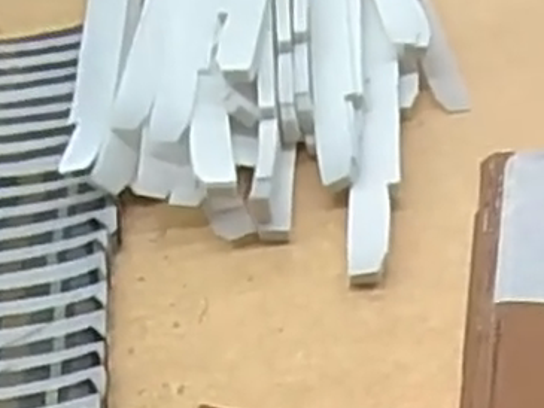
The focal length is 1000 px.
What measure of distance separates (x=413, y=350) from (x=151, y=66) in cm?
22.8

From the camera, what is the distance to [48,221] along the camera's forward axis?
21.03 inches

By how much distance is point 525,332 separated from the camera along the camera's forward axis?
449mm

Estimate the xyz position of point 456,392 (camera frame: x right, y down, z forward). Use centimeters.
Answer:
(8.1, 8.3, 43.3)

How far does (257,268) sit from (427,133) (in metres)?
0.130

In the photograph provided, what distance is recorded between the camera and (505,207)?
0.507 metres

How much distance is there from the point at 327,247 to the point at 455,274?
66mm

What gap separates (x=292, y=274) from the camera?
496 mm

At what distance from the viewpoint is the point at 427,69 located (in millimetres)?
587

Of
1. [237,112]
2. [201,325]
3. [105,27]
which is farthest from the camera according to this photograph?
[105,27]

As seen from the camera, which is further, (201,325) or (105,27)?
(105,27)

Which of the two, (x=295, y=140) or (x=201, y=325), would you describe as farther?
(x=295, y=140)

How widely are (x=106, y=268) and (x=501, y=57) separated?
10.52 inches

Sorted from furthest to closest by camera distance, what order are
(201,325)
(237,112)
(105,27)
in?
(105,27)
(237,112)
(201,325)

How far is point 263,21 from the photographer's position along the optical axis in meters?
0.582

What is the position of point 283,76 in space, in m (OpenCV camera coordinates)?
(0.007, -0.069, 0.557)

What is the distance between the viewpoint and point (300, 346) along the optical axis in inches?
18.26

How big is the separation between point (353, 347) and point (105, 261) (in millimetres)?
132

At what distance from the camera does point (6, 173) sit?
22.16 inches

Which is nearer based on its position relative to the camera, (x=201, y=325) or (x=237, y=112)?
(x=201, y=325)

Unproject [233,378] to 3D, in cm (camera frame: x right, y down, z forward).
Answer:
(-1.8, 7.9, 45.5)

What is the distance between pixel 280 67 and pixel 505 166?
13.4 cm

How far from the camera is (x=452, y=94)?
576mm
